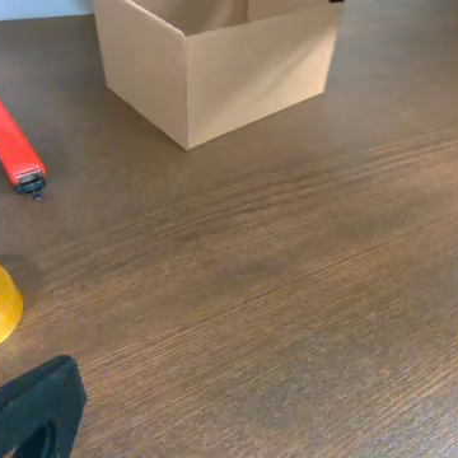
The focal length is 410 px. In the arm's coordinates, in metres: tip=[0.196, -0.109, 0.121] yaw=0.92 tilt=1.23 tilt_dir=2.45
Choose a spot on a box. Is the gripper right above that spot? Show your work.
Box: at (215, 61)
Spot straight below the gripper: below the picture
Error right in the picture ~ -0.053 m
Error up in the picture ~ 0.290 m
Picture right, in the arm's axes = (cos(yaw), sin(yaw)) = (cos(0.92), sin(0.92)) = (0.606, 0.796)
Picture up, in the arm's axes = (-sin(yaw), cos(yaw)) = (-0.796, 0.606)
Move = error right * picture right + error up * picture up = -0.053 * (0.606, 0.796) + 0.290 * (-0.796, 0.606) = (-0.263, 0.134) m
New position = tip + move = (0.196, -0.109) + (-0.263, 0.134) = (-0.067, 0.025) m
Distance to move = sqrt((-0.263)**2 + 0.134**2) = 0.295 m
Lined up (within 0.02 m)? 0.295 >= 0.02, so no
